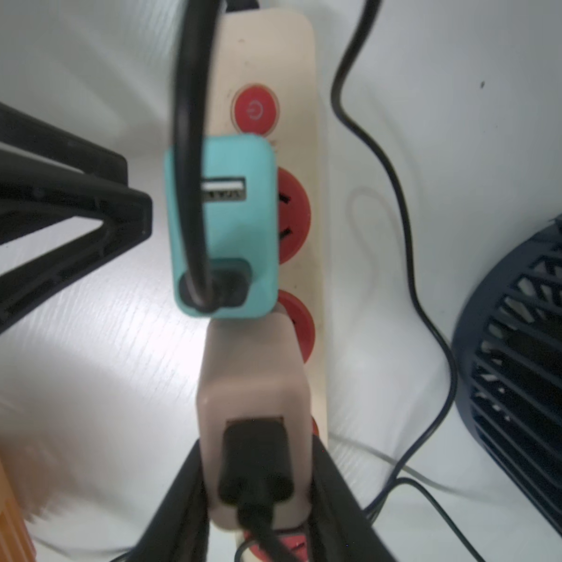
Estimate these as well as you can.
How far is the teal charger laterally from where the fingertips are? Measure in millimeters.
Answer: left by 4
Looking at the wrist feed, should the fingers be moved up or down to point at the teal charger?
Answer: up
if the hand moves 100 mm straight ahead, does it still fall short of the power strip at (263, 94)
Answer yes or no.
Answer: No.
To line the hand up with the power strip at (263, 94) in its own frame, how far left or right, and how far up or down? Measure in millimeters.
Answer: right by 2, up by 92
